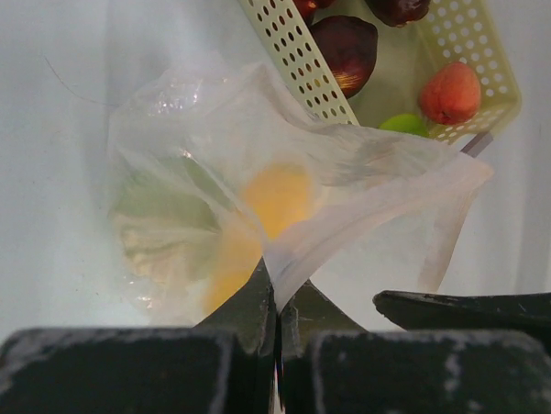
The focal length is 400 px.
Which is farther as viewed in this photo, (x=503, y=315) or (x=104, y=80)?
(x=104, y=80)

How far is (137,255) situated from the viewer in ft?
1.110

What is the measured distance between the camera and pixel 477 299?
0.180 m

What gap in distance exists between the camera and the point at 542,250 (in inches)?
23.34

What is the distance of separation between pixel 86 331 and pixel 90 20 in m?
0.356

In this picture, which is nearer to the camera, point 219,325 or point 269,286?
point 219,325

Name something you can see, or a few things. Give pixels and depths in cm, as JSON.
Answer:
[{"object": "basket", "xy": [297, 51], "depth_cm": 34.3}]

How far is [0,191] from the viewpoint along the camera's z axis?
30.3cm

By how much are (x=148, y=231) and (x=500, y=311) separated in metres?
0.255

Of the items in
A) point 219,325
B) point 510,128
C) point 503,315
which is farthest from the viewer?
point 510,128

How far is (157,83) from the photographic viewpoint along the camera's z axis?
34.5 centimetres

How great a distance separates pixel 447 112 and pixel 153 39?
0.309 metres

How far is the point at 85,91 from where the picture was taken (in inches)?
12.74

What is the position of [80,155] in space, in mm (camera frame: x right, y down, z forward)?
(-159, -42, 324)

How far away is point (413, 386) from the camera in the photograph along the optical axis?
3.1 centimetres

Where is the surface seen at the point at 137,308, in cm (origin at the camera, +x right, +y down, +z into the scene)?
(-12.2, 8.9, 34.9)

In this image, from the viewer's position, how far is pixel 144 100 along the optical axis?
33.6cm

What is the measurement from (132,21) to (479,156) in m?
0.445
